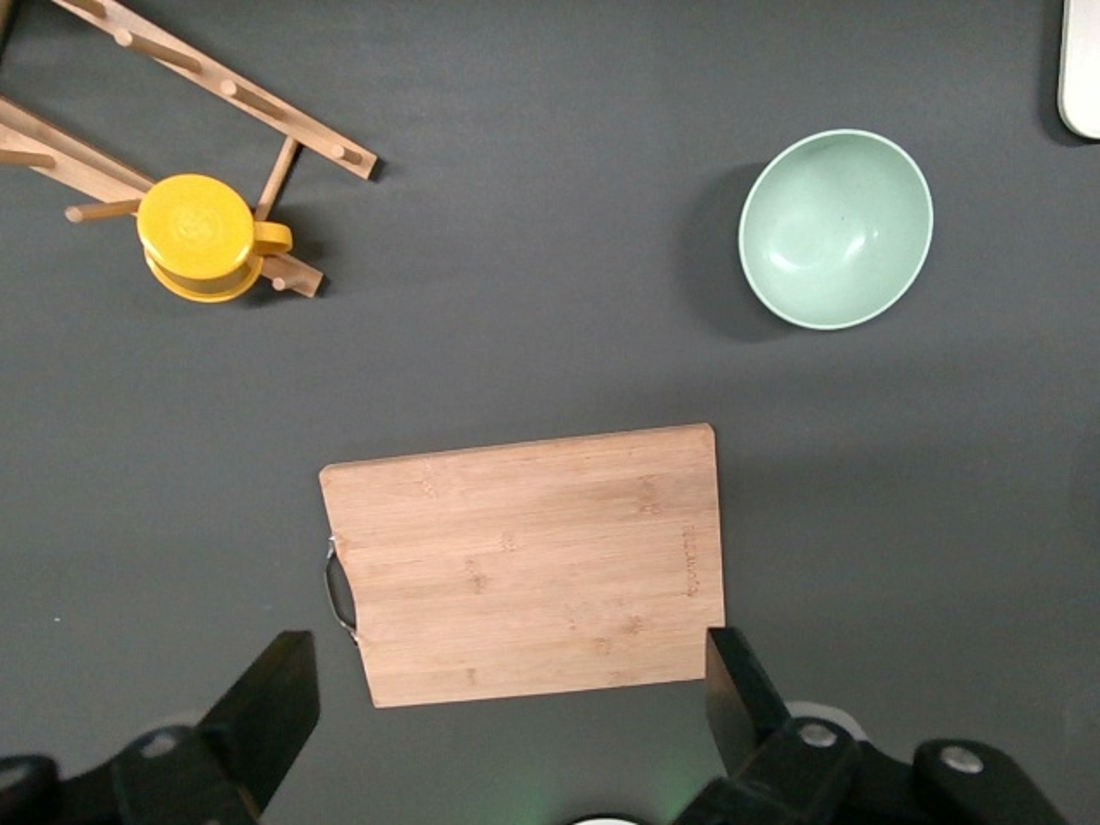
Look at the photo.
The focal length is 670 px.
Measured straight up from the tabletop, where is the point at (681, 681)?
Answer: About 0.0 cm
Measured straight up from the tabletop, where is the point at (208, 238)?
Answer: About 10.0 cm
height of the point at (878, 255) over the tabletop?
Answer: About 2.6 cm
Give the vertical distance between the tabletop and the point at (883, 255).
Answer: About 2.9 cm
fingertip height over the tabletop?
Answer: About 39.5 cm
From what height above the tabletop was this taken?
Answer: About 53.7 cm
